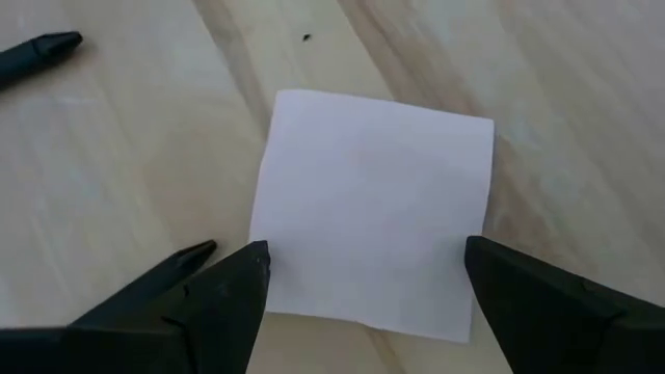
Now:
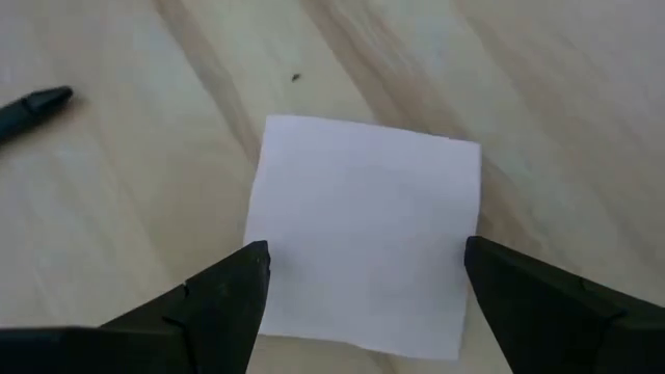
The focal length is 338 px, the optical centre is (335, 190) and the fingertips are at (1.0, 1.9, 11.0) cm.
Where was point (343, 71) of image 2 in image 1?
[355, 35]
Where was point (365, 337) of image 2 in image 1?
[372, 316]
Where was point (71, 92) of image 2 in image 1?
[80, 39]
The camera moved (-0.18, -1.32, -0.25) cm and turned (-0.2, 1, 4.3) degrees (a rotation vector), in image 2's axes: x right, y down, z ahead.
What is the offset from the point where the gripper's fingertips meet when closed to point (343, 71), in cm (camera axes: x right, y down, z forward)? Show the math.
In image 1: (355, 35)
Lens distortion: small
With the camera's turn undone = (355, 35) rotated by (0.2, -1, -4.3) degrees = (337, 33)
Disparity in y = 33 - 71 = -38 px
Pixels from centre = 33 - 190 = -157 px
Depth = (focal length * move down - pixels from centre * move ahead) / disparity = (338 * (-1.32) - (-157) * (-0.25)) / (-38) = (-446.16 - 39.25) / (-38) = -485.41 / (-38) = 12.8 cm
Right of the camera = (x - centre x) * depth / focal length = (343 - 335) * 12.8 / 338 = 0.3 cm
Down from the camera = (y - centre y) * depth / focal length = (71 - 190) * 12.8 / 338 = -4.5 cm
From the fingertips = (right, down, depth) - fingertips = (0.3, -4.5, 12.8) - (1.0, 1.9, 11.0) = (-0.7, -6.4, 1.8) cm
Would closing now pinch that exact spot? no
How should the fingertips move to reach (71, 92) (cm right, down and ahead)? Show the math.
In image 1: (80, 39)
Lens distortion: small
With the camera's turn undone = (80, 39) rotated by (0.2, -1, -4.3) degrees = (59, 56)
Disparity in y = 56 - 92 = -36 px
Pixels from centre = 56 - 190 = -134 px
Depth = (focal length * move down - pixels from centre * move ahead) / disparity = (338 * (-1.32) - (-134) * (-0.25)) / (-36) = (-446.16 - 33.5) / (-36) = -479.66 / (-36) = 13.3 cm
Right of the camera ≈ -10.6 cm
Down from the camera ≈ -3.9 cm
From the fingertips = (right, down, depth) - fingertips = (-10.6, -3.9, 13.3) - (1.0, 1.9, 11.0) = (-11.6, -5.8, 2.3) cm
Would closing now pinch that exact spot? no
